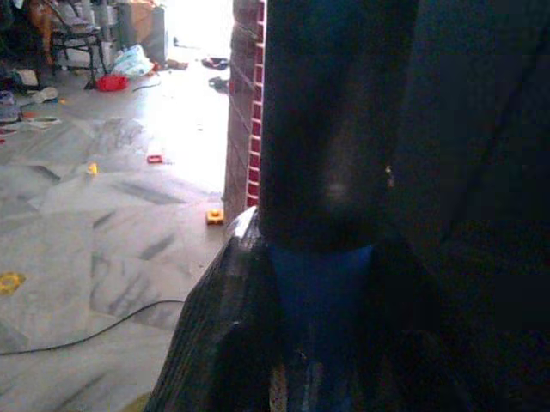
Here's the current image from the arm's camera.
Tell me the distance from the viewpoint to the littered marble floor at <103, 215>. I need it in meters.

Approx. 1.007 meters.

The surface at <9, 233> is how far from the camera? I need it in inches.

Approx. 36.1 inches.

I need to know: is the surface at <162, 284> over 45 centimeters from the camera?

Yes.

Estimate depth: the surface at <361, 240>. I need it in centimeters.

Approx. 6.3 centimeters.

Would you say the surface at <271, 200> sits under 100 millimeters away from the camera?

Yes.

